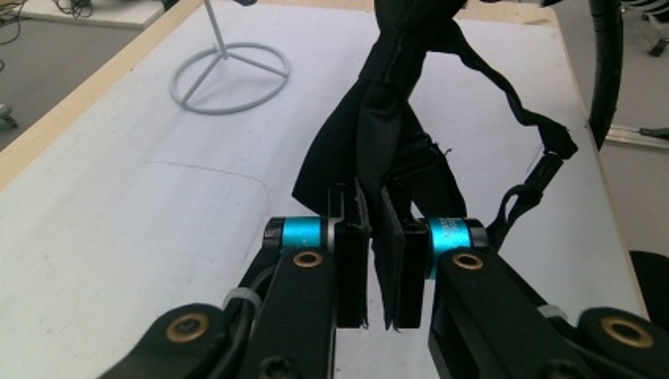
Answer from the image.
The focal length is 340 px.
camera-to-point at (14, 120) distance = 54.5 inches
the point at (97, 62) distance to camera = 64.1 inches
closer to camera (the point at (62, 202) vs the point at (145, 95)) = the point at (62, 202)
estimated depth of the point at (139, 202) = 11.4 inches
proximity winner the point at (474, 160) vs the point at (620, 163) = the point at (474, 160)
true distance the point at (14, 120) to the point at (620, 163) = 89.9 inches
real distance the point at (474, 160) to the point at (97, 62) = 75.7 inches
